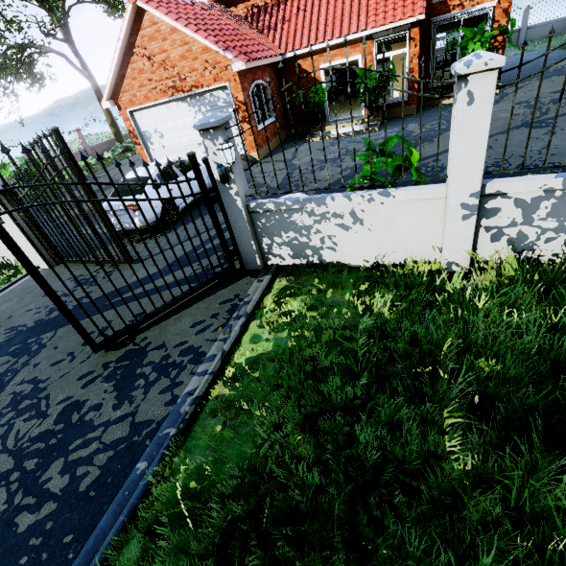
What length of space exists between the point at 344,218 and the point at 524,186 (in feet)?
7.14

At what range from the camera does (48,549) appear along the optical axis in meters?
2.72

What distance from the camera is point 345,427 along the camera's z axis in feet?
9.50

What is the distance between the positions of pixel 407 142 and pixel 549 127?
7008 millimetres

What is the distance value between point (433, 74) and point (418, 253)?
13.6 meters

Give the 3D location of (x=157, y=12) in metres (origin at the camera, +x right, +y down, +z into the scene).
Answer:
(-4.21, -9.07, 10.10)

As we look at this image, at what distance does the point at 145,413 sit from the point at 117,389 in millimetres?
701

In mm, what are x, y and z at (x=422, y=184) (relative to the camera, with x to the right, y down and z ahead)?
(2003, -1415, 4421)

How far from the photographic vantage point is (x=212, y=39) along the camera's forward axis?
401 inches

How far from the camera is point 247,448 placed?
3.10m

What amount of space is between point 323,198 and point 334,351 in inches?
88.2

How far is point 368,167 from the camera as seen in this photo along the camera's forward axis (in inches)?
222

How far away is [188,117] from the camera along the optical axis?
12425 millimetres

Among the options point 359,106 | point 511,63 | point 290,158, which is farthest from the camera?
point 511,63

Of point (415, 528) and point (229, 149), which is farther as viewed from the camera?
point (229, 149)

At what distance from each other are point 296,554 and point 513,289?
364cm

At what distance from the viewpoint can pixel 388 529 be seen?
2.38m

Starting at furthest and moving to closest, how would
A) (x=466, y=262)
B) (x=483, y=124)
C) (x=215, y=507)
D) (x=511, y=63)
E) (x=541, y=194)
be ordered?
(x=511, y=63)
(x=466, y=262)
(x=541, y=194)
(x=483, y=124)
(x=215, y=507)

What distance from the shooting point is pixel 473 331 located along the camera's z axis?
3282mm

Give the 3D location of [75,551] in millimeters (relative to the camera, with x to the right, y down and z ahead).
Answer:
(-1806, 2329, 2677)

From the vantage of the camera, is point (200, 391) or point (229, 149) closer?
point (200, 391)

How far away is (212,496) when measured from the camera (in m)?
2.64

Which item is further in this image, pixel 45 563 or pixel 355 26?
pixel 355 26
